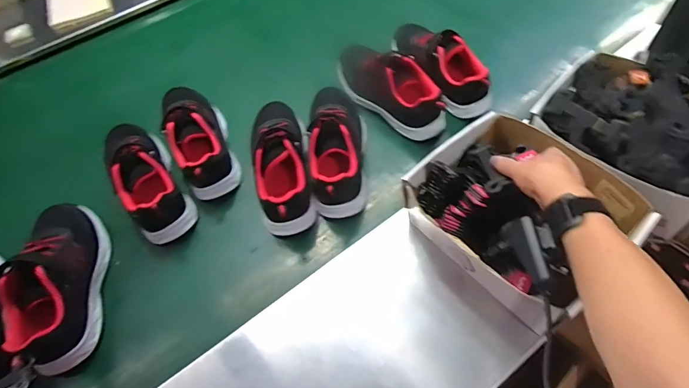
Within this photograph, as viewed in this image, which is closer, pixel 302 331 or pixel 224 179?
pixel 302 331

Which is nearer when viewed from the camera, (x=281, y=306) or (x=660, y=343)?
(x=660, y=343)

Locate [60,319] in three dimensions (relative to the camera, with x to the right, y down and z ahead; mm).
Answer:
(-334, 148, 501)

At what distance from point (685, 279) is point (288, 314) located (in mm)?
949

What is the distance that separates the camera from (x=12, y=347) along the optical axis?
0.470m

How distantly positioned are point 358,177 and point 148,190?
0.311m

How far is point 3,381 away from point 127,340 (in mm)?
119

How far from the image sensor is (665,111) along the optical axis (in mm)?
472

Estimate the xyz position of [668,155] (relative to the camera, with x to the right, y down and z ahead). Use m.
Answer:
(0.394, -0.047, 0.469)

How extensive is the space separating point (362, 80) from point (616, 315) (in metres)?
0.547

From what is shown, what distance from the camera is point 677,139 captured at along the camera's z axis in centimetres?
46.6

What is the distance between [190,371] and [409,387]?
0.259 meters

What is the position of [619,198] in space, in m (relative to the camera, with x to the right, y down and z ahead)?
(0.331, 0.005, 0.468)

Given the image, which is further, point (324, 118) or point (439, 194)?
point (324, 118)

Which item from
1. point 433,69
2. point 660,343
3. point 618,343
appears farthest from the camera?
point 433,69

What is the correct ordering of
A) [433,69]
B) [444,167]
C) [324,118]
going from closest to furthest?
[444,167] → [324,118] → [433,69]

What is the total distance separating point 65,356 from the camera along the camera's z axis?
1.665 ft

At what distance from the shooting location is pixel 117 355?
529mm

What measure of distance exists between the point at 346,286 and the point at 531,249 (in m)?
0.249

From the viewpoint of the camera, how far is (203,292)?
555 mm

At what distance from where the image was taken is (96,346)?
53.7cm

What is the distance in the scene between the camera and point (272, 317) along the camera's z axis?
521 millimetres

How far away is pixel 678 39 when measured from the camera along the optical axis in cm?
51.7
